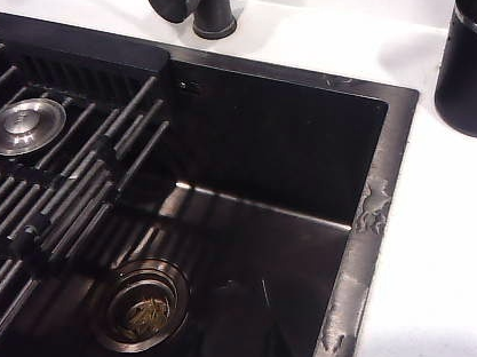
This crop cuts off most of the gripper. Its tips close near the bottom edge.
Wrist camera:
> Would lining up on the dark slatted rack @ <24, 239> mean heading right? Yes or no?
no
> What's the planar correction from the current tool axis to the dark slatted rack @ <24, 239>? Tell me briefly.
You'd move 203 mm to the left and 200 mm down.
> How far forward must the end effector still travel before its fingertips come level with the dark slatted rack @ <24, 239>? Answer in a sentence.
The gripper's remaining advance to be level with the dark slatted rack @ <24, 239> is 245 mm.
